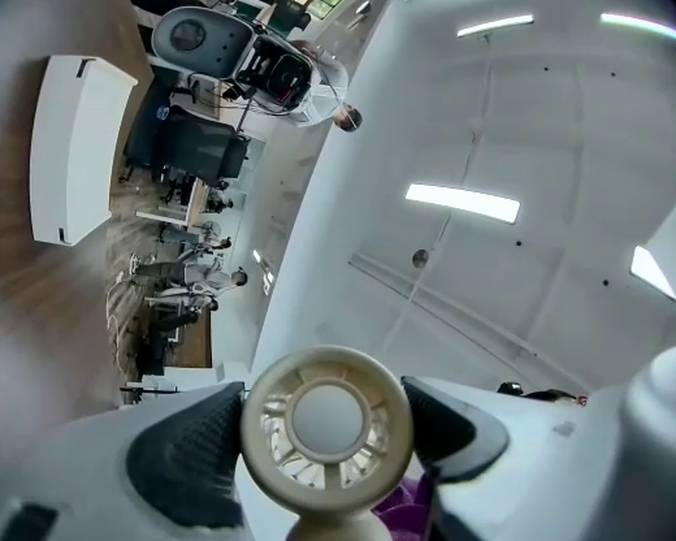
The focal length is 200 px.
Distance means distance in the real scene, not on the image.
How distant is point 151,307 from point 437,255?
5.137m

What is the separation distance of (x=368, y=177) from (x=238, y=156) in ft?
7.694

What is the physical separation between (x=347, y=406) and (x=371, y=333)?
319.2cm

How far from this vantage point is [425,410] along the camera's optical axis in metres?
0.080

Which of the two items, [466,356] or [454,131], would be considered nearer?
[466,356]

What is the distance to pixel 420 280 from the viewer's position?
265.6 centimetres

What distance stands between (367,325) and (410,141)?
138.82 inches

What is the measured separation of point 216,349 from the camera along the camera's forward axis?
11.849 ft

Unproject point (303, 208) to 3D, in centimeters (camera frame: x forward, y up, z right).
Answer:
(285.0, 92.7, -50.3)

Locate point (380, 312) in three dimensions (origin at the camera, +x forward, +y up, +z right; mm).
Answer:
(3053, -665, 676)

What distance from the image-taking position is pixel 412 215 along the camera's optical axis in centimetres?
307.8

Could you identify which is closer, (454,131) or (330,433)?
(330,433)

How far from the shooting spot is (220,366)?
3.254 m

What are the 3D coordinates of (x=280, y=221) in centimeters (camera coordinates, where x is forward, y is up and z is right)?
(596.3, 155.7, -179.8)

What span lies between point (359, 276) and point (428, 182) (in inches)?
78.45

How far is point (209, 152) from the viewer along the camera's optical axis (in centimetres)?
126.6

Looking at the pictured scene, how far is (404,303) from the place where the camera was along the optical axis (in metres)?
2.754

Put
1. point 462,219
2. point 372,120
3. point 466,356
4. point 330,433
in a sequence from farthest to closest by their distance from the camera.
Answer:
point 372,120
point 462,219
point 466,356
point 330,433

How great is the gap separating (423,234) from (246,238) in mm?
5562

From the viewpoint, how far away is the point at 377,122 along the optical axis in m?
2.951

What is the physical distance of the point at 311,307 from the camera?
3.604 metres

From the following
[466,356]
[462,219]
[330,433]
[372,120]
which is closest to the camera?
[330,433]

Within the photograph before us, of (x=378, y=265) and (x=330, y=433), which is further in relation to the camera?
(x=378, y=265)
